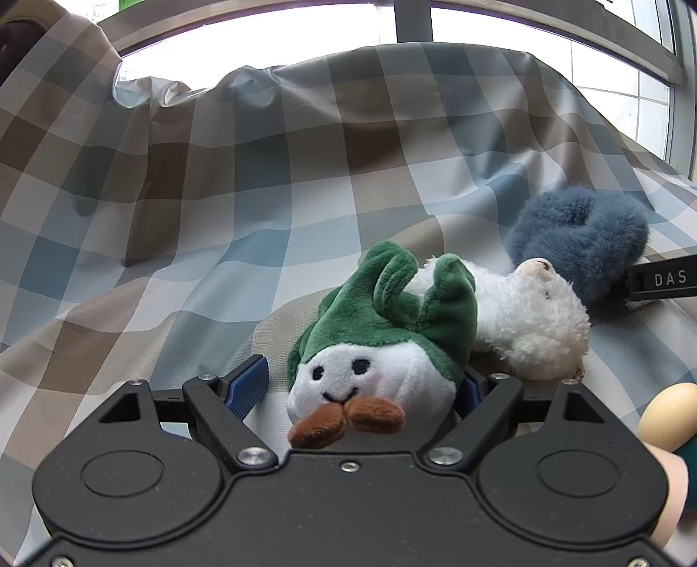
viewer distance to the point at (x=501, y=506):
4.1 centimetres.
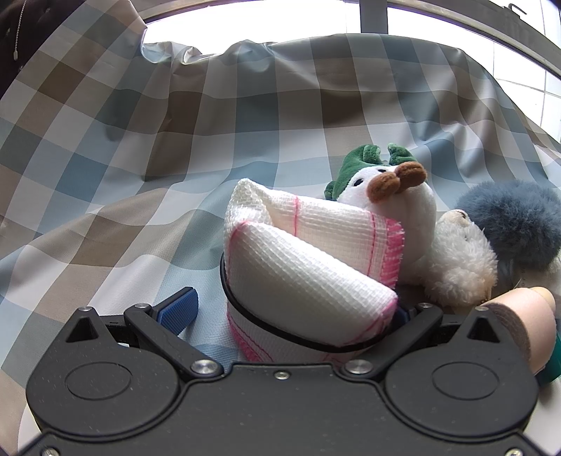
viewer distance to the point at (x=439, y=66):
32.5 centimetres.
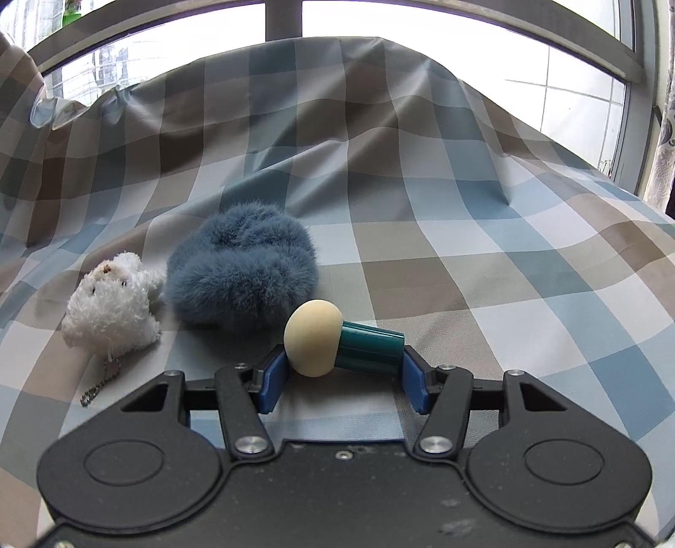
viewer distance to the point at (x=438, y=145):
33.9 centimetres.
